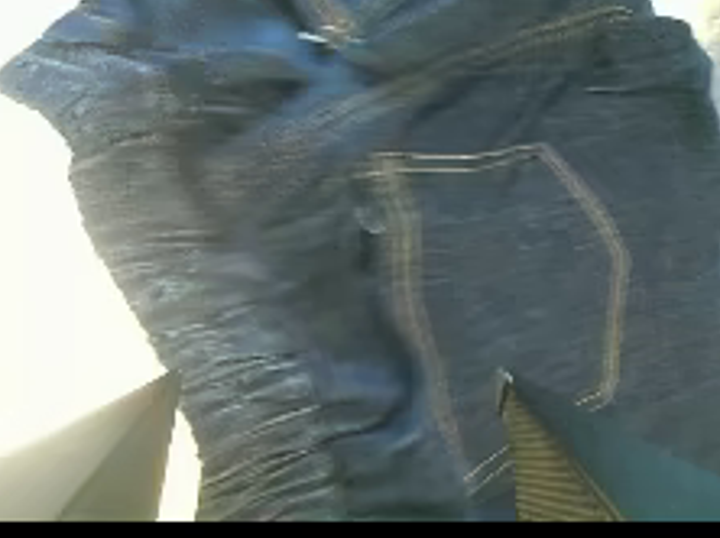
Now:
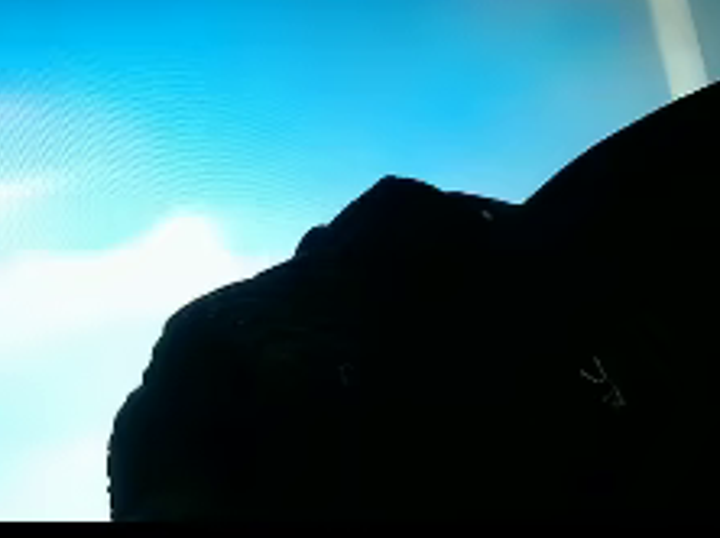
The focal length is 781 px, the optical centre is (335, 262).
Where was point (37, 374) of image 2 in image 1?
out of view
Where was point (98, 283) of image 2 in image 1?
out of view
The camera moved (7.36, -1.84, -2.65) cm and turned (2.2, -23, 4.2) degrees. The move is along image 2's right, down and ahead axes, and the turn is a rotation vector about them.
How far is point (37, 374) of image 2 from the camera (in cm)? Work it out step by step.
In image 1: out of view, so can't triangulate
Depth by eye ≈ 27.4 cm
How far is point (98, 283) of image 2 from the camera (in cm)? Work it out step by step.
In image 1: out of view, so can't triangulate
Depth by eye ≈ 28.4 cm
